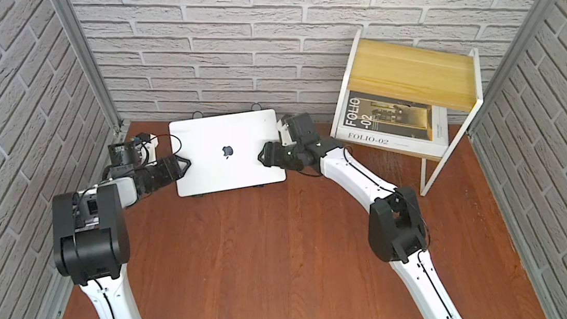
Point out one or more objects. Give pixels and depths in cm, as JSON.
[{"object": "Folio-02 book", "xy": [367, 119], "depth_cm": 96.6}]
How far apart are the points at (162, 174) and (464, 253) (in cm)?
79.0
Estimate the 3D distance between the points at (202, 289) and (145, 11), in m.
0.71
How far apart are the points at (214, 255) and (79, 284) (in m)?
0.41
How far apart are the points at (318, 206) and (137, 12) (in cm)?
69.9
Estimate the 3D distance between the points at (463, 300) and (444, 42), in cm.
67.5
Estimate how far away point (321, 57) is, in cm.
107.5
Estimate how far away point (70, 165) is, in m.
1.00
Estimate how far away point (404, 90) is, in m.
0.84
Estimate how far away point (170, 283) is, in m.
0.90
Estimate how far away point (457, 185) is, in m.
1.09
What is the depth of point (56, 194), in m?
0.94
